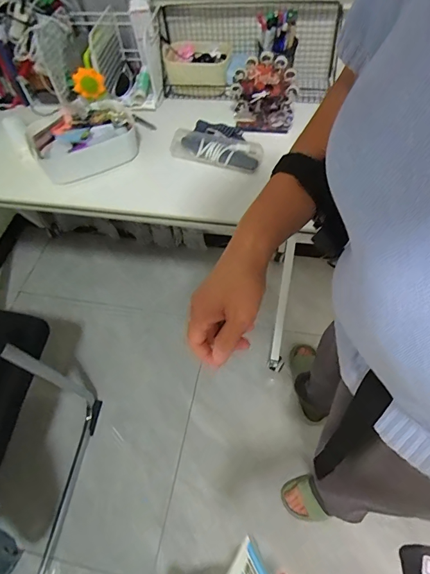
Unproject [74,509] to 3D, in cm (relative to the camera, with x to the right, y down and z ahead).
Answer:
(-43.0, 68.1, 115.9)

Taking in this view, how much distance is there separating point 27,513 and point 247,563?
92.0 cm

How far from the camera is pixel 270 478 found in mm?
1167

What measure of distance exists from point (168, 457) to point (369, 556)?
67.8 cm

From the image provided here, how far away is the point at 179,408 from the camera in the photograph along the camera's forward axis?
1406 mm

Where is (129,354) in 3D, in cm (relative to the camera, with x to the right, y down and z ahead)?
(-31.2, 24.6, 137.6)

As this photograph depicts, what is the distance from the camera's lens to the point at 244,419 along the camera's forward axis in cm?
125.9

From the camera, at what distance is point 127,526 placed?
3.622 feet

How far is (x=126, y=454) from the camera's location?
129.8cm

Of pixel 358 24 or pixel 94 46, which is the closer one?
pixel 358 24

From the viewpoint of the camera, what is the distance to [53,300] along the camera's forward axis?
5.184 ft

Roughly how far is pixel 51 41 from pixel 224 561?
4.421 feet

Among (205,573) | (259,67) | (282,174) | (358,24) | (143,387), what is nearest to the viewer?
(358,24)

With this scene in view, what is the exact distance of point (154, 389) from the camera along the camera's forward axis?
1.391 m

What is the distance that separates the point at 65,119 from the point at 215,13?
1.354 feet

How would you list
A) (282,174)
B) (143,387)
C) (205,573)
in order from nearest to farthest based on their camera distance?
1. (282,174)
2. (205,573)
3. (143,387)

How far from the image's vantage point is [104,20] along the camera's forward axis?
2.624 feet

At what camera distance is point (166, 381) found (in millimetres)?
1415

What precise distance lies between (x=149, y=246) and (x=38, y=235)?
0.521m

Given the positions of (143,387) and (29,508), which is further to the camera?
(143,387)

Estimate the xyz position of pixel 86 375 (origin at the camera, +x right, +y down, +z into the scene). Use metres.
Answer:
(-0.437, 0.304, 1.292)

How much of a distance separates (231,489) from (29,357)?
0.709 m

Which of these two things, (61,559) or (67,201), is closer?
(67,201)
